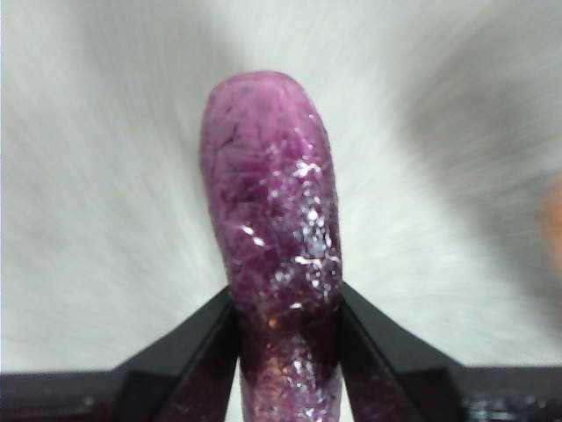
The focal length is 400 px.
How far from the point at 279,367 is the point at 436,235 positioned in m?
0.201

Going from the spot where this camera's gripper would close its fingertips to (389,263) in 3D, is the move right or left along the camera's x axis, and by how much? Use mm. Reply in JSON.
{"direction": "right", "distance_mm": 68}

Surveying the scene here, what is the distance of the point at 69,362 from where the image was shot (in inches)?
8.84

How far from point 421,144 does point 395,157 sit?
22 millimetres

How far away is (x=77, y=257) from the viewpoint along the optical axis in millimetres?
229

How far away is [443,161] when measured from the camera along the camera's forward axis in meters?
0.281

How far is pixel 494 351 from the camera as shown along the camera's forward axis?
11.00 inches

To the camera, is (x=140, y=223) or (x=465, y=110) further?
(x=465, y=110)

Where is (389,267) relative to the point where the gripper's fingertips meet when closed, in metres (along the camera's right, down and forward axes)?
(0.068, 0.011, 0.135)

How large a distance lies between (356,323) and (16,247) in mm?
209

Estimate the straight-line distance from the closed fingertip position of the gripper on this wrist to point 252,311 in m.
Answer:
0.031

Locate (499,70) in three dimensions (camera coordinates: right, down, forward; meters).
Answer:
(0.154, -0.103, 0.293)

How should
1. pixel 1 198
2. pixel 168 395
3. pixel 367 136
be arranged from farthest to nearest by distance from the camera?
pixel 367 136 > pixel 1 198 > pixel 168 395

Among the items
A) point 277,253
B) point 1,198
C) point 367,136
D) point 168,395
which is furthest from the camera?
point 367,136

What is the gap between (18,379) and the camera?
5.6cm

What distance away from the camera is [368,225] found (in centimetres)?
26.6

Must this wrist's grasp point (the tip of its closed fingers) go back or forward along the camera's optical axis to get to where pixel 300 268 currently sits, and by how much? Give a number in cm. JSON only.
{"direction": "back", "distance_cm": 3.4}

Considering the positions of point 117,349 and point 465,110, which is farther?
point 465,110

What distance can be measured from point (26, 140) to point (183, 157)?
8.7 centimetres

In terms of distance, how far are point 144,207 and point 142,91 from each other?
0.228 feet

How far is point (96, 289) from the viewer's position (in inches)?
9.04

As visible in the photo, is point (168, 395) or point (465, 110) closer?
point (168, 395)

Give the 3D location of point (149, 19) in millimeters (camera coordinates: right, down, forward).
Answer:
(-83, -116, 242)

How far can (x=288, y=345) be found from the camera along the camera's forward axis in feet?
0.342

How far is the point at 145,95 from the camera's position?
0.242 meters

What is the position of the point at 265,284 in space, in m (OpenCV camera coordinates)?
(-0.005, 0.018, 0.099)

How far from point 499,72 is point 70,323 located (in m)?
0.329
